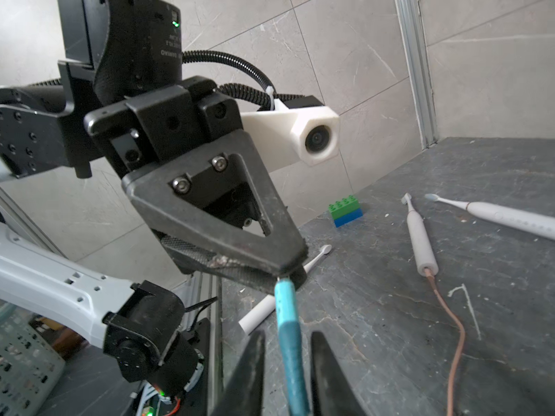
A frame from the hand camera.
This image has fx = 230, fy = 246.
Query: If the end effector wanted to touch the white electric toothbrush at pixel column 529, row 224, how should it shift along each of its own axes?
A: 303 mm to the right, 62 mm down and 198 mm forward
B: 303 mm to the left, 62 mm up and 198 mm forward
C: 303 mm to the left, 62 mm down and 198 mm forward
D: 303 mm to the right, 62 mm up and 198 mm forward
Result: A
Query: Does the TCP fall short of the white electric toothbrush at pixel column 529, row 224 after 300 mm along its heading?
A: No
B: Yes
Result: A
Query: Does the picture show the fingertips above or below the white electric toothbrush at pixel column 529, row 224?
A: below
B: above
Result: A
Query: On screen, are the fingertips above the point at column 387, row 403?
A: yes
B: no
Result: A
